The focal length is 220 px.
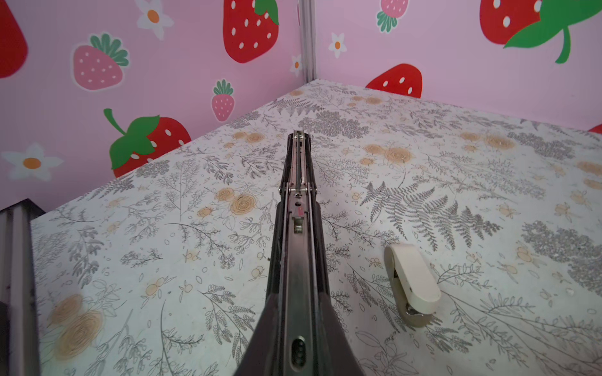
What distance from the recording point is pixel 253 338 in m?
0.065

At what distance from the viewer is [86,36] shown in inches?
13.55

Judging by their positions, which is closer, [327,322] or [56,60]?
[327,322]

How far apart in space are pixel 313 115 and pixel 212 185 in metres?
0.281

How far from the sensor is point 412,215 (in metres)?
0.277

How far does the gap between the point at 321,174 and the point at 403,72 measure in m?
0.394

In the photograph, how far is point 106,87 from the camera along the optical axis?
38.5 centimetres

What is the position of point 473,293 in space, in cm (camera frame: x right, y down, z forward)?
(16.3, 9.3, 20.7)

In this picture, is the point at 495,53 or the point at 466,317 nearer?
the point at 466,317

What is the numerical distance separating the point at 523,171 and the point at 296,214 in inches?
14.94

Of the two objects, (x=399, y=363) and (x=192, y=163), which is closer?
(x=399, y=363)

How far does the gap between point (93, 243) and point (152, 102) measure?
28.6cm

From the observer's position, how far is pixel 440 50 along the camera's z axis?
0.476 meters

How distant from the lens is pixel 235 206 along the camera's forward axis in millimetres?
316

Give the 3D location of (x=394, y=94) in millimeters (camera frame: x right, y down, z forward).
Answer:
(239, -224, 549)

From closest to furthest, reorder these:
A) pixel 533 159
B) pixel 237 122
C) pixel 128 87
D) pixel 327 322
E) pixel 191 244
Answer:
1. pixel 327 322
2. pixel 191 244
3. pixel 533 159
4. pixel 128 87
5. pixel 237 122

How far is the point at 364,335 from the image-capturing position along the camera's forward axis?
0.190 metres

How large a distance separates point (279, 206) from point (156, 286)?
20.6 centimetres

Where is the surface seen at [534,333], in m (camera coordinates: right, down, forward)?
(0.193, 0.112, 0.181)

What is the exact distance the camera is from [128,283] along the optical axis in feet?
0.803

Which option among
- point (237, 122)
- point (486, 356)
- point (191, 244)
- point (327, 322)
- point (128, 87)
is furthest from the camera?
point (237, 122)

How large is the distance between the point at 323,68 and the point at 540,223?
0.635 m

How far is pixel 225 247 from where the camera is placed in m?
0.268
